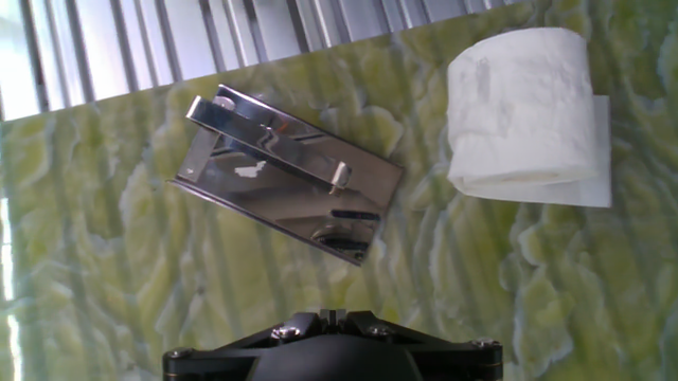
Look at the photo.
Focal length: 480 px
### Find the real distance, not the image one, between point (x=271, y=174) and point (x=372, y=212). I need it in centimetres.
9.5 centimetres

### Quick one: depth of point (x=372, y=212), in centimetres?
42.3 centimetres

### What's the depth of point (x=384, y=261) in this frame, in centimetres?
42.0 centimetres

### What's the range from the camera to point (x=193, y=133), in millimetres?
431 millimetres

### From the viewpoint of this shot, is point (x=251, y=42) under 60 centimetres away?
Yes

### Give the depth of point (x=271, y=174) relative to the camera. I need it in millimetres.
422 millimetres

